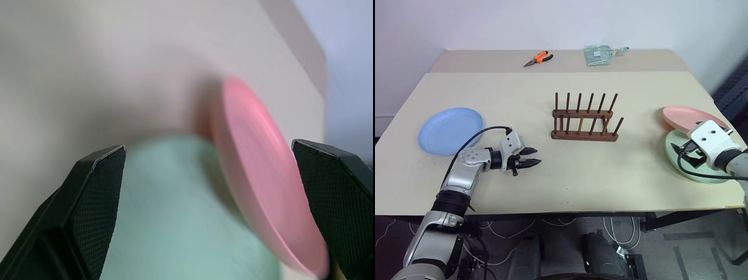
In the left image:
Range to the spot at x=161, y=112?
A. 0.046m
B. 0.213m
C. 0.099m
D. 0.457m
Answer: B
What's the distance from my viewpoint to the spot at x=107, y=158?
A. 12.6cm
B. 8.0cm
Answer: B
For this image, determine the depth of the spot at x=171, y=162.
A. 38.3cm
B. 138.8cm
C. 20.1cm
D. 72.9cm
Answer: C
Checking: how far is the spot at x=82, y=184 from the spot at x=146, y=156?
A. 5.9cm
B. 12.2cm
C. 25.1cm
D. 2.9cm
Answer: B
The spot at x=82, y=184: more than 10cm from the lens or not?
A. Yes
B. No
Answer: B
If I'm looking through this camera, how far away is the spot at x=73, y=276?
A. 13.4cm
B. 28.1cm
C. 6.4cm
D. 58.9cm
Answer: C
